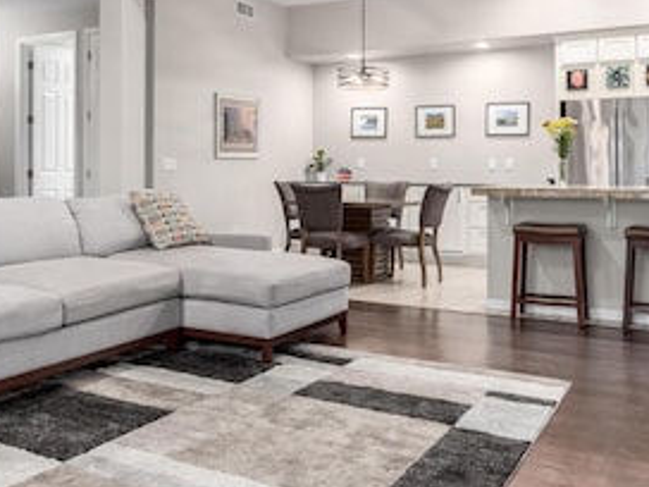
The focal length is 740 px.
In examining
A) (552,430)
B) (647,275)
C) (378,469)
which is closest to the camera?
(378,469)

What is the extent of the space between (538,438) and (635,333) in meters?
2.26

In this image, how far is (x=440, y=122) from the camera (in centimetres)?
864

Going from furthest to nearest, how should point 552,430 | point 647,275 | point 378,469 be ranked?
point 647,275
point 552,430
point 378,469

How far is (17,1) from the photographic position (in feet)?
24.5

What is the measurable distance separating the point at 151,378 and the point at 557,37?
5640 mm

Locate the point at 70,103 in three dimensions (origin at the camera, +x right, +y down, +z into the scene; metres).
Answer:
(-2.78, -1.53, 7.76)

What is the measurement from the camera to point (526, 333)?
4.77m

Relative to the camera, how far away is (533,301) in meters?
5.22

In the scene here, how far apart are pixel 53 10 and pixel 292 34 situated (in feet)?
8.92

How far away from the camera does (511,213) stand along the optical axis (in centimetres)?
545

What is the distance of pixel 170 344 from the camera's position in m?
4.03

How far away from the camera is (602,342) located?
4.58 meters

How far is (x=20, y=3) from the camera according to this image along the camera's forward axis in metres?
7.55

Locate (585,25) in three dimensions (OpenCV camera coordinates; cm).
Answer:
(250, -212, 712)

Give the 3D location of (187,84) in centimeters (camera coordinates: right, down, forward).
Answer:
(-130, -150, 674)

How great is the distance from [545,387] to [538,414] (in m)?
0.41

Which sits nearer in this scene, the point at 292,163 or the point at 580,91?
the point at 580,91

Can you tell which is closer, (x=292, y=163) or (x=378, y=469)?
(x=378, y=469)

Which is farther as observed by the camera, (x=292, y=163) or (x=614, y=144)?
(x=292, y=163)

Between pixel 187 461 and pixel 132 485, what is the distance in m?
0.24

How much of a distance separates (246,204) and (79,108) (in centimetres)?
204

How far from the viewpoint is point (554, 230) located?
5.09 m
